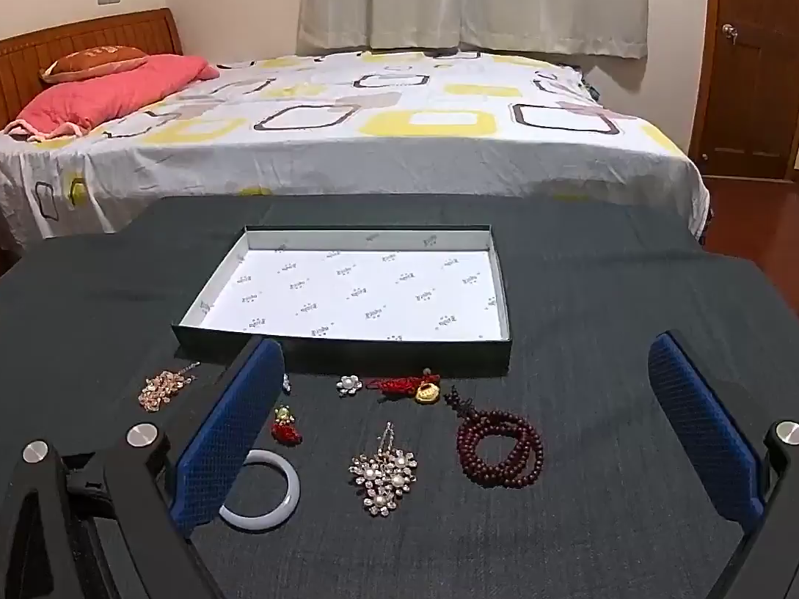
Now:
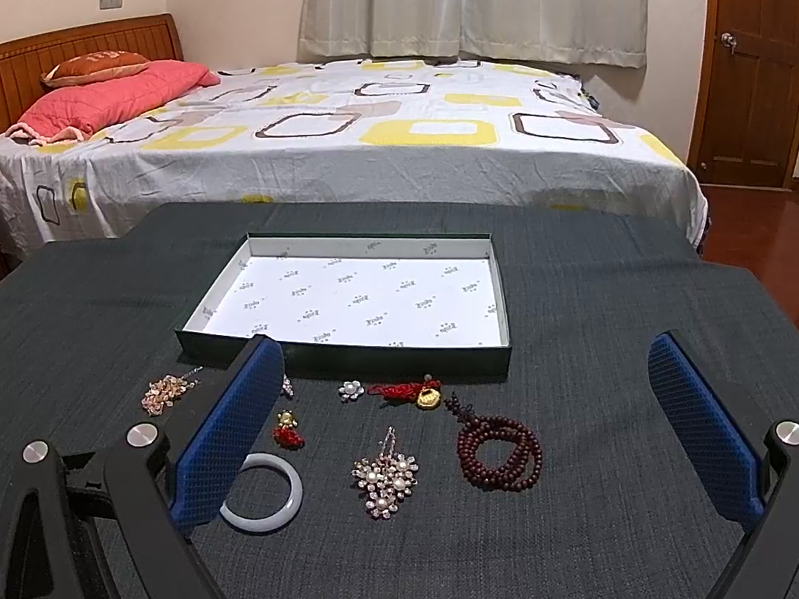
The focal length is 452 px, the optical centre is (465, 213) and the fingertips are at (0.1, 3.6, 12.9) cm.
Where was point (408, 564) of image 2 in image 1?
[407, 562]
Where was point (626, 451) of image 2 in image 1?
[629, 445]
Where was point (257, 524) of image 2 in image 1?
[254, 522]
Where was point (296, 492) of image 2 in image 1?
[294, 489]
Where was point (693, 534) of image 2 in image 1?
[697, 530]
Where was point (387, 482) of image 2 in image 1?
[385, 479]
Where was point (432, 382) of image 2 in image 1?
[431, 376]
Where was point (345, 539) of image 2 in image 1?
[343, 536]
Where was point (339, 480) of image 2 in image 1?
[337, 477]
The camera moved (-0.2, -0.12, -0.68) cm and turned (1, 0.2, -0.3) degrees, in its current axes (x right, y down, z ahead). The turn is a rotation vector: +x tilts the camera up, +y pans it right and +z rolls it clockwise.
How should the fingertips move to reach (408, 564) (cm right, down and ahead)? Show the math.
In image 1: (407, 562)
Lens distortion: too large to triangulate
Depth ≈ 22.3 cm
Right of the camera ≈ -3.7 cm
Down from the camera ≈ 22.6 cm
Offset = (right, down, depth) - fingertips = (-3.7, 22.6, 22.3) - (0.1, 3.6, 12.9) = (-3.8, 19.0, 9.4) cm
Would closing now pinch that exact spot? no
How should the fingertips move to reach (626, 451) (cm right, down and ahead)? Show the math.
In image 1: (629, 445)
Lens distortion: too large to triangulate
Depth ≈ 30.7 cm
Right of the camera ≈ 12.9 cm
Down from the camera ≈ 18.9 cm
Offset = (right, down, depth) - fingertips = (12.9, 18.9, 30.7) - (0.1, 3.6, 12.9) = (12.8, 15.3, 17.8) cm
Would closing now pinch that exact spot? no
